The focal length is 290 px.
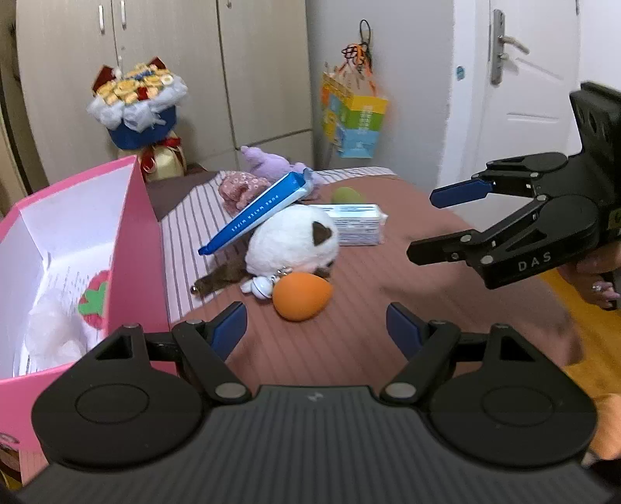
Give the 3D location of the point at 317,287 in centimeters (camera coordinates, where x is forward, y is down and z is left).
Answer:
(23.5, 3.9, -0.3)

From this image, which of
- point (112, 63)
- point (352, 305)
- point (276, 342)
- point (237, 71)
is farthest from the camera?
point (237, 71)

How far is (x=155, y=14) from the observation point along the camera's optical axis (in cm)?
59.0

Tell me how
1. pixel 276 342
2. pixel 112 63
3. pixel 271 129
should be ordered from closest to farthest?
pixel 276 342 → pixel 112 63 → pixel 271 129

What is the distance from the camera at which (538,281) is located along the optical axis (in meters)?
0.258

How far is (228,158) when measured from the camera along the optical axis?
102.6cm

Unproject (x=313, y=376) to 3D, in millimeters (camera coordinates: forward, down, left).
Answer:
(199, 102, 0)

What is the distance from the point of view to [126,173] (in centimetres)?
29.4

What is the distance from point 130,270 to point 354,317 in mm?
182

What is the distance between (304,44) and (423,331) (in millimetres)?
1148

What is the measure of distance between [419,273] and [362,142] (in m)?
0.598

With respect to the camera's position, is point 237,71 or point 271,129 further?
point 271,129

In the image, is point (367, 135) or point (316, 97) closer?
point (367, 135)

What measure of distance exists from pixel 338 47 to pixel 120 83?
2.321ft

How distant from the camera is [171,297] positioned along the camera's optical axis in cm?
26.0

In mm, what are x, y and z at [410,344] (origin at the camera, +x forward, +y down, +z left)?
(110, 44, -40)

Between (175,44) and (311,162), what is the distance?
772mm

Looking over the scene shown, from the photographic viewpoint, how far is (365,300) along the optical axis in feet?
0.846

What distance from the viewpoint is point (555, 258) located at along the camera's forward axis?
0.356ft

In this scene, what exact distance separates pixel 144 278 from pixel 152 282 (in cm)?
2.4

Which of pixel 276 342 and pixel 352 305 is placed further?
pixel 352 305

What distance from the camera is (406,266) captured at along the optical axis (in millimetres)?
291

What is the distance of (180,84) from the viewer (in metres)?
0.610
